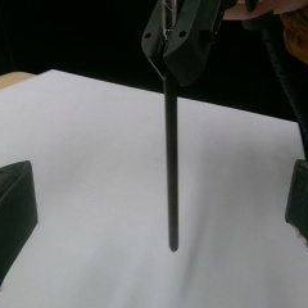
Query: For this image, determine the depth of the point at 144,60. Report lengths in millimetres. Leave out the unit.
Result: 1010
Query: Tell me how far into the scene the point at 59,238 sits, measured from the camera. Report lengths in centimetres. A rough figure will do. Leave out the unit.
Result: 22
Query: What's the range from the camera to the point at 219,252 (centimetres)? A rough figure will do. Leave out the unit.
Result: 24
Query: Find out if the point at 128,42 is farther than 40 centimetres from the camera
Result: Yes
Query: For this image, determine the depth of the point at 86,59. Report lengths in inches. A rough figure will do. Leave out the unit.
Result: 44
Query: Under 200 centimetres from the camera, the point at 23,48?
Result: Yes
